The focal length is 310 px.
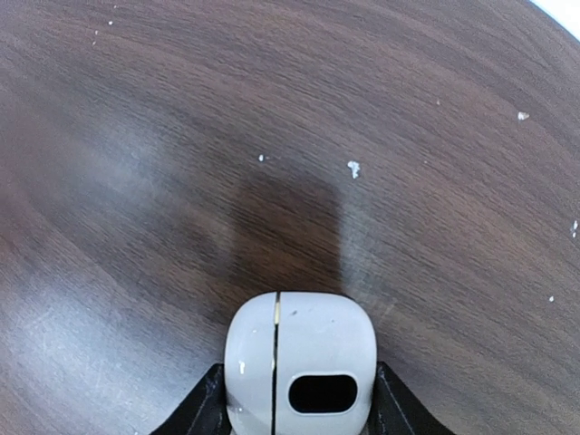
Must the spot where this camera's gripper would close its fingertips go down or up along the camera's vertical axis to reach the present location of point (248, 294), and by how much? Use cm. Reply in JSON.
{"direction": "up", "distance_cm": 2.8}

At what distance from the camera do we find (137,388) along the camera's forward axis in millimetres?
95

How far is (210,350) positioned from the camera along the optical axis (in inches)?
3.83

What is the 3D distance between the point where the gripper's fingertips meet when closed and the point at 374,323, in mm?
32

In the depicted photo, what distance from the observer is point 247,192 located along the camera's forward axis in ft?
0.340

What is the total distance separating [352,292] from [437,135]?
2.63 inches

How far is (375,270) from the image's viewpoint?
101 mm

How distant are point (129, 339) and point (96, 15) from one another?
0.158 meters

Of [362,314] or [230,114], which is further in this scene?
[230,114]

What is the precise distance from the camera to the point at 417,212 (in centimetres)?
10.3

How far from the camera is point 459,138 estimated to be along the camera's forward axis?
4.21 inches

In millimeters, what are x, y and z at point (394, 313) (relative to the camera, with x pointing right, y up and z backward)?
(35, -34, -99)

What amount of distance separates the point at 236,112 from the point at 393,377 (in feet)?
0.337

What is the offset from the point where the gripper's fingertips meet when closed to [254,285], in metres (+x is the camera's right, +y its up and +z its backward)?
(-0.015, 0.031, -0.008)

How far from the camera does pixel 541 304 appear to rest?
9.9 cm

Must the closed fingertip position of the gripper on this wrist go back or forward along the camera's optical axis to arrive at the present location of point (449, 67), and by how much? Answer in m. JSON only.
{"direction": "forward", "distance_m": 0.019}

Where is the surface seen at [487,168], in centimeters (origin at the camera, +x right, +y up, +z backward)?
(7.7, 1.9, -10.6)

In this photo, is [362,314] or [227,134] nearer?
[362,314]

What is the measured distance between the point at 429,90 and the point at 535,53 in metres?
0.084

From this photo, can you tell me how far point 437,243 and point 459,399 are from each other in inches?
2.56

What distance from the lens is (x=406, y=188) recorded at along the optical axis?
0.104 meters

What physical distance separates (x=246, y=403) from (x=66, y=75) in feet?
0.521

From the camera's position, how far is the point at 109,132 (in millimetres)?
106

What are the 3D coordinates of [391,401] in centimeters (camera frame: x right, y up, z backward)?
(2.5, -4.9, -6.8)

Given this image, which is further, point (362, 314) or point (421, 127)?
point (421, 127)
